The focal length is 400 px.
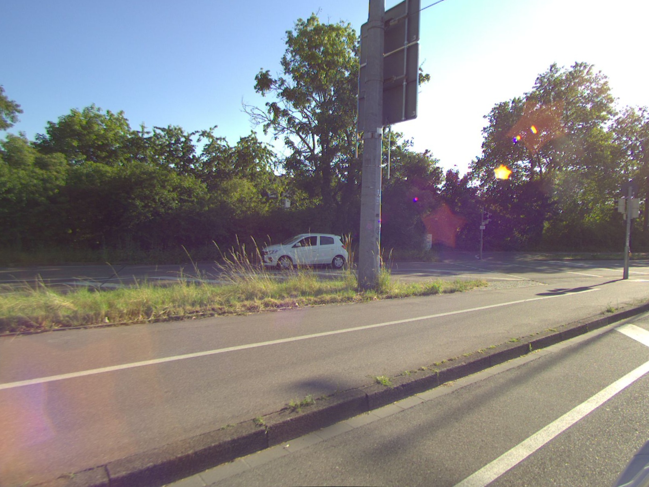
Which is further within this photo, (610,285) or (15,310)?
(610,285)

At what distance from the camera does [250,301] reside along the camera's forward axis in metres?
6.96

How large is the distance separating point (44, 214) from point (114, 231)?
9.09 ft

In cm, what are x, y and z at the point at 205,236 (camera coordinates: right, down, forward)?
(-588, -35, 2012)

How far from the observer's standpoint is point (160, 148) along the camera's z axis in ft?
88.2

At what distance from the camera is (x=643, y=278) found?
14.3 meters

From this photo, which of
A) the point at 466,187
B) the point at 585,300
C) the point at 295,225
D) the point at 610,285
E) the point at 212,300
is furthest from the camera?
the point at 466,187

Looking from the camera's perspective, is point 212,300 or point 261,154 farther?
point 261,154

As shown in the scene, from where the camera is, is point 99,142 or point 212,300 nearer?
point 212,300

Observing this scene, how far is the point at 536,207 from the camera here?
1398 inches

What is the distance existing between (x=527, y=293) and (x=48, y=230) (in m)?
18.8

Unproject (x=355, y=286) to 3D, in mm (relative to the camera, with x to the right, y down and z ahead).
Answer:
(708, 933, 9134)

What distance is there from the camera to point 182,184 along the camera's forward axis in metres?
20.9

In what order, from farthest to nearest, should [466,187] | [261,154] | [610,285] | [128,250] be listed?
[466,187] → [261,154] → [128,250] → [610,285]

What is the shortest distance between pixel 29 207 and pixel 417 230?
74.0 ft

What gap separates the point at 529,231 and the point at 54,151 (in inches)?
1426

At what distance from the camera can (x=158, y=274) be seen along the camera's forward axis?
1402cm

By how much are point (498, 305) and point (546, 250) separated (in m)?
30.2

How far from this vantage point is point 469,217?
33.0 m

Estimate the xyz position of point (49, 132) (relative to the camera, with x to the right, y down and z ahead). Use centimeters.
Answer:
(-1555, -602, 2326)

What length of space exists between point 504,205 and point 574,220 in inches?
330

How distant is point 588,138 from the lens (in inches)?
1189

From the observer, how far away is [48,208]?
1796 centimetres
